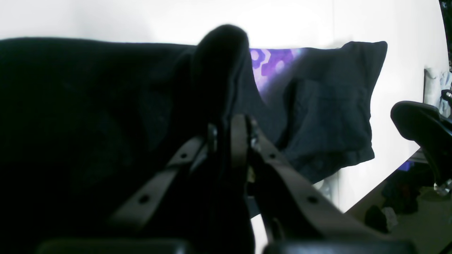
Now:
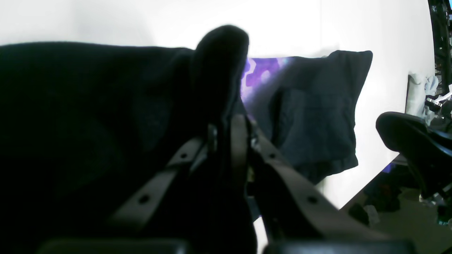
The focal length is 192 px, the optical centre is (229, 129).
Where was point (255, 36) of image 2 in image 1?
[269, 31]
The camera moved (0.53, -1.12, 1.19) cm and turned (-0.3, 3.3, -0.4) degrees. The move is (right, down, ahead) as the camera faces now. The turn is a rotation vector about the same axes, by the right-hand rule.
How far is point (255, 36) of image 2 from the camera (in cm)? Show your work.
Same point in image 1: (269, 31)
Lens distortion: small
Corrected for the turn = (269, 31) rotated by (0.3, -3.3, 0.4) degrees = (258, 31)
Shift in y = 31 - 36 = -5 px, too small to triangulate
Estimated depth ≈ 18.6 cm
